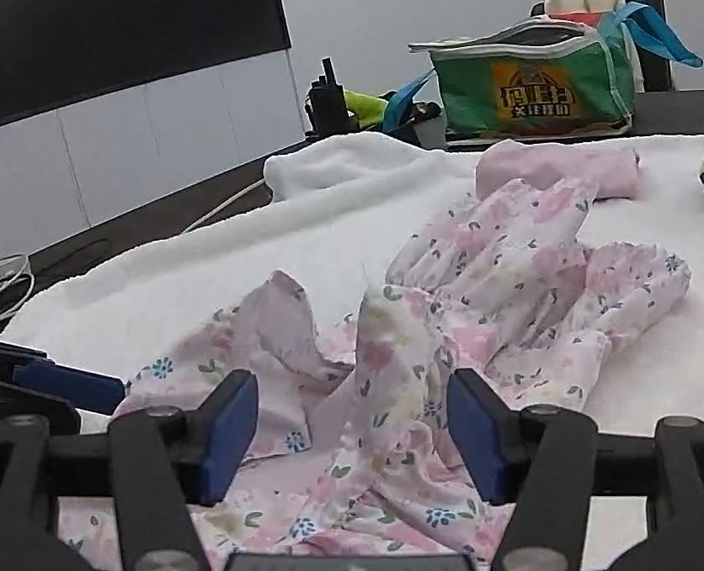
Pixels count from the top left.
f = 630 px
Estimate how far from the lens the point at (694, 74) is.
Around 2.23 m.

Checking: how far is the green bag from my camera right now?
About 0.79 m from the camera.

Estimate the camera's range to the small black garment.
I can't find the small black garment in this picture.

